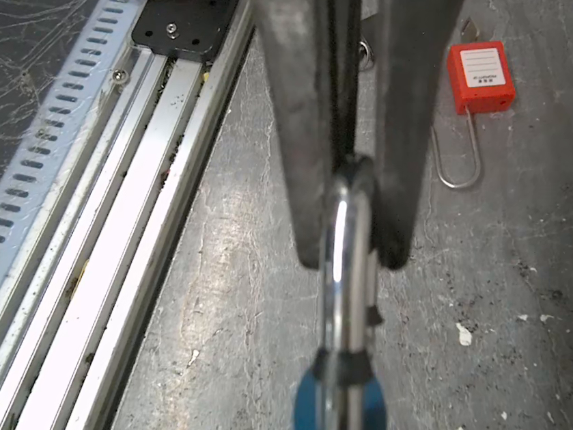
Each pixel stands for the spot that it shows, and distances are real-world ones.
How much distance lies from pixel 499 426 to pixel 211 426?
164 millimetres

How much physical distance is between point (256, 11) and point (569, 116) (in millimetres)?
333

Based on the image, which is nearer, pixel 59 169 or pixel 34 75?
pixel 59 169

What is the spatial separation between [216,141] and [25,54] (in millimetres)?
181

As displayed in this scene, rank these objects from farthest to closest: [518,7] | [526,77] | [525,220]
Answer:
1. [518,7]
2. [526,77]
3. [525,220]

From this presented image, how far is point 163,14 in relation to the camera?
1.260ft

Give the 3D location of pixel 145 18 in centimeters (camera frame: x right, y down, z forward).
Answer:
(-11.2, -15.1, 38.5)

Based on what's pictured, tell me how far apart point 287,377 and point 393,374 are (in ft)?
0.20

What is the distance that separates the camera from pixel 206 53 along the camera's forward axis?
0.36m

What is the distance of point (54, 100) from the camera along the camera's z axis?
37.3 centimetres

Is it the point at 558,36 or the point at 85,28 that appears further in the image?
the point at 85,28

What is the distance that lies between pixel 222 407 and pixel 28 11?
34.8 centimetres

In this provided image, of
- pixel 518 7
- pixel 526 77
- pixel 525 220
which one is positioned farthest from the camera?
pixel 518 7

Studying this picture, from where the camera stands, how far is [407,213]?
6.9 centimetres

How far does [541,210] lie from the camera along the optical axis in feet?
0.96

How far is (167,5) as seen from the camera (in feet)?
1.27

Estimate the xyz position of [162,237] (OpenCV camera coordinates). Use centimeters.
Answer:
(-8.2, 1.3, 32.7)

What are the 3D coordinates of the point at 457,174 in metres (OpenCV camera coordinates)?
(0.121, -0.027, 0.311)

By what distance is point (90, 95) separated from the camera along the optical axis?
370 mm

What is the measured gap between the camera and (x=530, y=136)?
31.4cm

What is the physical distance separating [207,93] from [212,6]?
2.98 inches

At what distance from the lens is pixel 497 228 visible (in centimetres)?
29.3

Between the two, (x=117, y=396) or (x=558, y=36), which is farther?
(x=558, y=36)
